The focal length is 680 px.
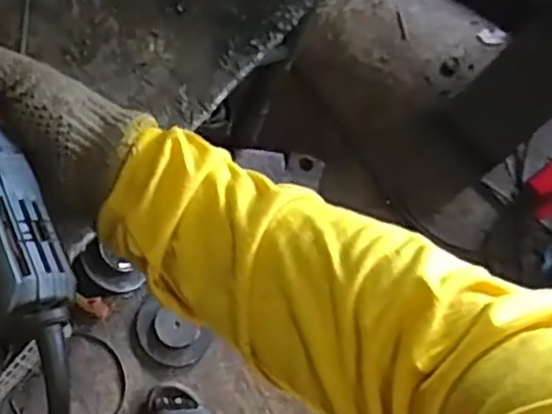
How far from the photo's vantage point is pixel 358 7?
5.168 ft

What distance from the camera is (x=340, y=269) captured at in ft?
1.113

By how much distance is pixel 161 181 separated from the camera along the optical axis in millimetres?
356

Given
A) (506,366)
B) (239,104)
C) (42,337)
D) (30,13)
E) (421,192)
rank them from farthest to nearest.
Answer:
1. (421,192)
2. (239,104)
3. (30,13)
4. (42,337)
5. (506,366)

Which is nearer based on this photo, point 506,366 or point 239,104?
point 506,366

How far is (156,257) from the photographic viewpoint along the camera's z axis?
0.358 m

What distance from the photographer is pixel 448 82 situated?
5.140 ft

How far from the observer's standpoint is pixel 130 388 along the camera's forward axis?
125.1 centimetres

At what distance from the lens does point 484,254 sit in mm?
1423

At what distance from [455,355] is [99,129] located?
21.1 centimetres

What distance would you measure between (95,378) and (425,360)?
3.390 feet

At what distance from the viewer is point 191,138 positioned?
38.5 centimetres

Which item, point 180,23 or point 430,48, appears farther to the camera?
point 430,48

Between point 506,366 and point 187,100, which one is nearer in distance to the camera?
point 506,366

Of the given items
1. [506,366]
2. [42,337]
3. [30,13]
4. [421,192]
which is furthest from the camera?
[421,192]

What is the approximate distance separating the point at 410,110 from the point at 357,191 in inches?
9.15

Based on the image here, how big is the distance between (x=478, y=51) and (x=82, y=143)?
1371 millimetres

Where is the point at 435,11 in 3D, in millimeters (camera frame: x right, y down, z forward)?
(346, -440, 1598)

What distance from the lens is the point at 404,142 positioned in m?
1.543

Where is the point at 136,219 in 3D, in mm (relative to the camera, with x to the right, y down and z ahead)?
(-75, 6, 357)

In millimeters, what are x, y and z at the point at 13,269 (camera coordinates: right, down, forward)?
(-127, 31, 315)

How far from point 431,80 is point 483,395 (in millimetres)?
1352

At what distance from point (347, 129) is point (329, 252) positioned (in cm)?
122.8
